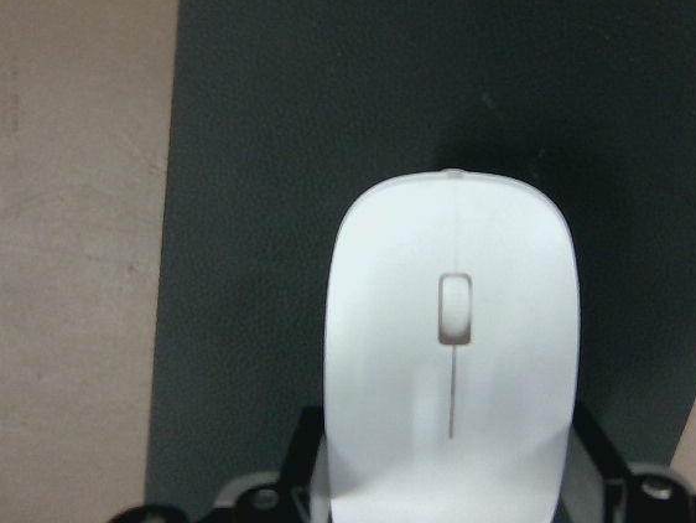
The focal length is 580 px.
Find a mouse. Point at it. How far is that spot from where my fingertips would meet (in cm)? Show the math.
Where the fingertips would meet: at (441, 433), depth ≈ 16.0 cm
Mouse: at (452, 312), depth ≈ 13.7 cm
Forward = object depth − fingertip depth = 13.7 − 16.0 = -2.3 cm
Right of the fingertips ≈ 0.1 cm
Down from the fingertips ≈ -3.7 cm
Distance = √(forward² + right² + down²) = √((-2.3)² + 0.1² + (-3.7)²) = 4.4 cm
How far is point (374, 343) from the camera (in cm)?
13.8
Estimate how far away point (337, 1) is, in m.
0.149
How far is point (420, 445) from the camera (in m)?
0.140
